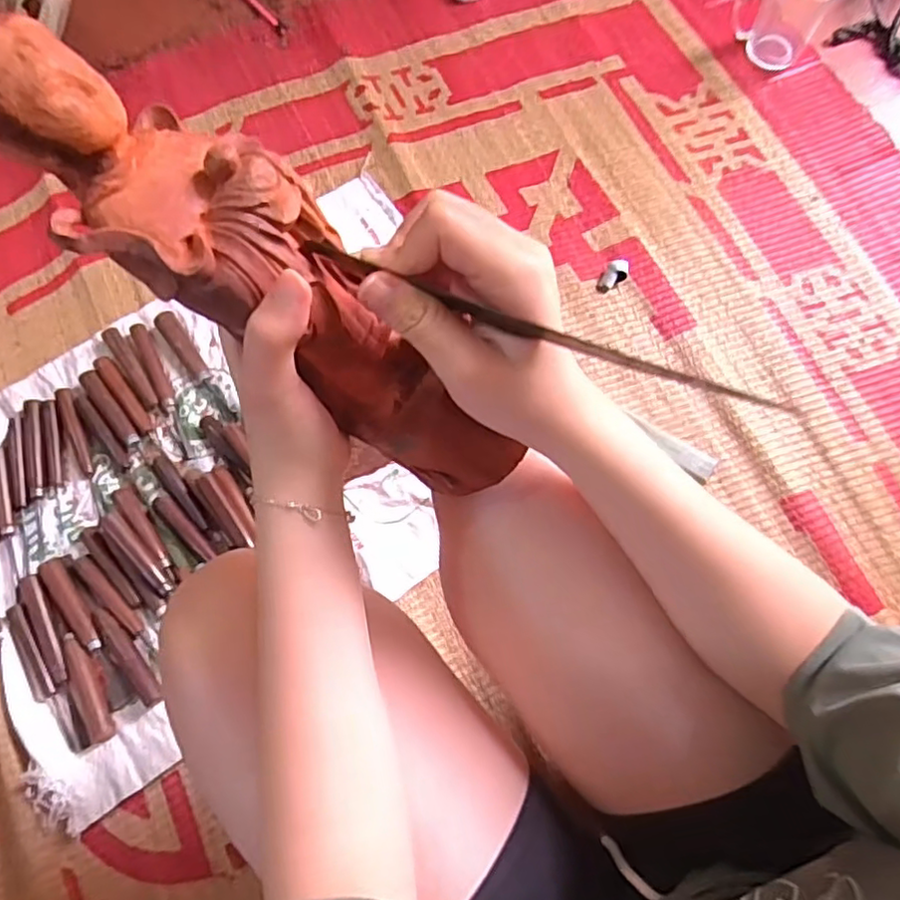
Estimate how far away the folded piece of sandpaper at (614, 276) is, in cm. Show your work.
Endpoints: (595, 290), (629, 262)
Actual span ≈ 5.2 cm
Apparent span = sqrt((629 - 595)^2 + (290 - 262)^2) = 44 px
Focal length ≈ 630 px
Distance = focal length * actual span / apparent span = 630 * 5.2 / 44 = 74.5 cm
